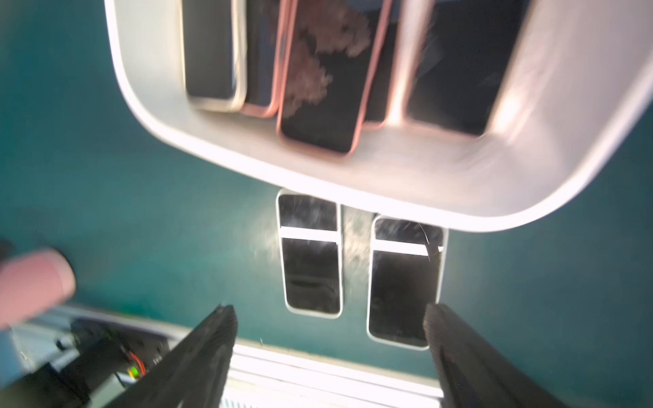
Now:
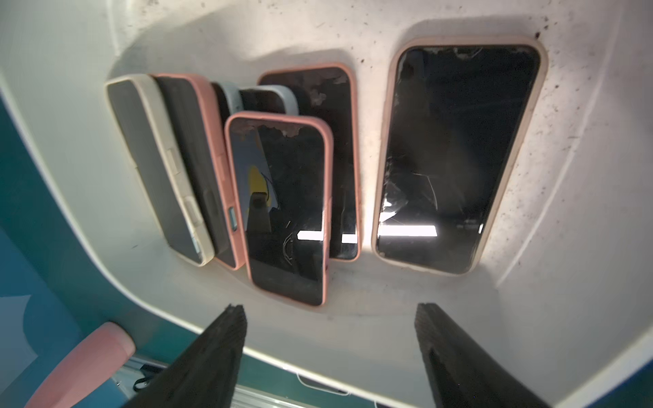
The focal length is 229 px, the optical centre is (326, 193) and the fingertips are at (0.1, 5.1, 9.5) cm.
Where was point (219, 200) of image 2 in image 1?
[273, 25]
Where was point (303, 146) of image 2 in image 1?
out of view
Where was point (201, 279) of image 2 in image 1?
[221, 128]
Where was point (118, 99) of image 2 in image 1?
out of view
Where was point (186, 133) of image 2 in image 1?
out of view
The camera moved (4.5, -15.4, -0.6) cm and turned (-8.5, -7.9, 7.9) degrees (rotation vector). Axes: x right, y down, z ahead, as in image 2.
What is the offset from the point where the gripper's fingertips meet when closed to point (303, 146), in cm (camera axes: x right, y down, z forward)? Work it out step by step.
In image 1: out of view, so can't triangulate
Depth ≈ 14.4 cm
Right of the camera ≈ -1.4 cm
Down from the camera ≈ -2.7 cm
From the fingertips = (right, down, depth) − fingertips = (-1.4, -2.7, 14.4) − (0.1, 5.1, 9.5) = (-1.5, -7.8, 4.9) cm
Is that point where the fingertips would close? no
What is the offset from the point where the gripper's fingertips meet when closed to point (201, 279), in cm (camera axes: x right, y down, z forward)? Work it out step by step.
In image 1: (221, 128)
Lens distortion: small
Without the rotation = (221, 128) rotated by (8.5, 7.9, -7.9) degrees = (243, 107)
Shift in y = 107 − 279 = -172 px
Pixels from centre = 107 − 193 = -86 px
Depth = (focal length × move down − pixels from centre × move ahead) ÷ shift = (229 × (-15.4) − (-86) × (-0.6)) ÷ (-172) = (-3526.6 − 51.6) ÷ (-172) = -3578.2 ÷ (-172) = 20.8 cm
Right of the camera ≈ -11.3 cm
Down from the camera ≈ 7.4 cm
From the fingertips = (right, down, depth) − fingertips = (-11.3, 7.4, 20.8) − (0.1, 5.1, 9.5) = (-11.4, 2.3, 11.3) cm
Is that point where the fingertips would close? no
